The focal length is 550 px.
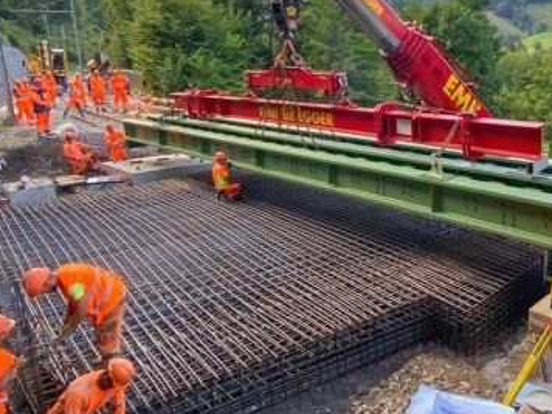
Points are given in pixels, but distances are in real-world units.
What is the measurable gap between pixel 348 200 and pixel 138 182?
183 inches

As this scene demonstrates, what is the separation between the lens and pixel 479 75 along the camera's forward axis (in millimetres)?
29524

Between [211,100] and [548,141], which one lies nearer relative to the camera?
[211,100]

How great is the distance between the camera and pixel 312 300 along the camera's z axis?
225 inches

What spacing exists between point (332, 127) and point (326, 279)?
2691 millimetres

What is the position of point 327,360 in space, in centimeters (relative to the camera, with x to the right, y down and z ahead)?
(47, 135, 494)

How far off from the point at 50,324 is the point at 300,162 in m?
3.84

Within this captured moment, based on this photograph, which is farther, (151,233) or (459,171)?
(151,233)

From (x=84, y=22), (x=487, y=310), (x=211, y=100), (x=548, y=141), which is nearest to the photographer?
(x=487, y=310)

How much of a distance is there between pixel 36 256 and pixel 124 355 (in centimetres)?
315

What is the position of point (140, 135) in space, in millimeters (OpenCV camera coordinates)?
(-2856, -1568, 12687)

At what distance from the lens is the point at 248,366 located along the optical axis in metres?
4.70

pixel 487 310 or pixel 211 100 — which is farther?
pixel 211 100

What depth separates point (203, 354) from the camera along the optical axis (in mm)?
5053

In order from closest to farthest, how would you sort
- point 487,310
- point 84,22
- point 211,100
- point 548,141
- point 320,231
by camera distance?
point 487,310, point 320,231, point 211,100, point 548,141, point 84,22

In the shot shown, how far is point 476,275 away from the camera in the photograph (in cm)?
581

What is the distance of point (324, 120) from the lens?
26.7 ft

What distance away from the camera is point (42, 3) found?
61.5m

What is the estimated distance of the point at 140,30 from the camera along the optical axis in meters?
21.9

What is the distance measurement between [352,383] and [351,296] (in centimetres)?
97

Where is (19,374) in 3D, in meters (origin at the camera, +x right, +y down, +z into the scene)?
(-2.10, 1.40, 5.22)

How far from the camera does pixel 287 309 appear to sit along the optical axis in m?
5.60

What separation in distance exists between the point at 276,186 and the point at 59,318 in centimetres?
496
